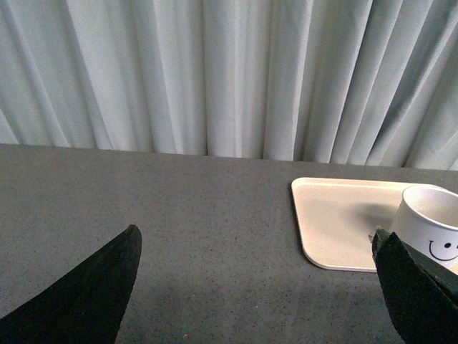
Input: hmm, the mug... left of my hand or right?
Output: Right.
Input: The mug is how far from the camera?
Output: 13.7 inches.
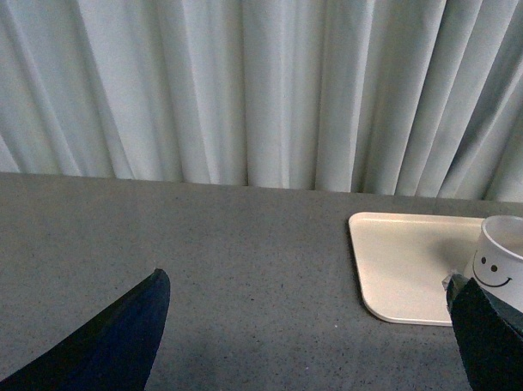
Input: hmm, the mug... left of my hand or right?
Output: Right.
Input: The mug is how far from the camera?
Output: 13.8 inches.
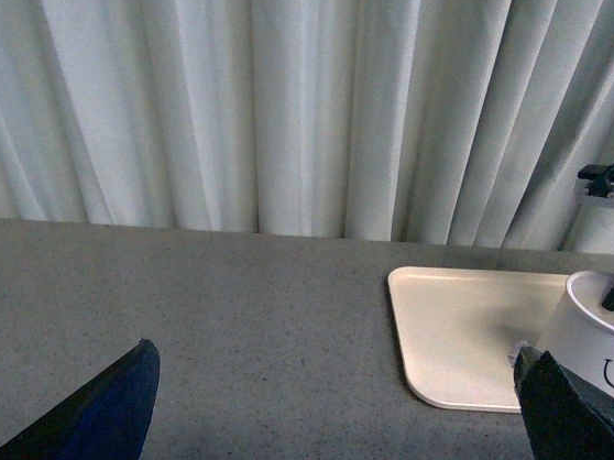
Input: hmm, the mug... left of my hand or right?
Output: Right.
Input: The mug is how far from the camera?
Output: 13.7 inches.
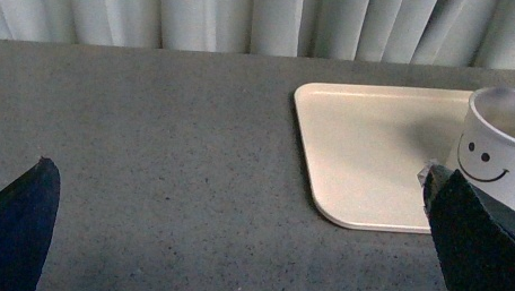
Input: hmm, the mug... left of my hand or right?
Output: Right.
Input: The mug is how far from the camera?
Output: 13.7 inches.
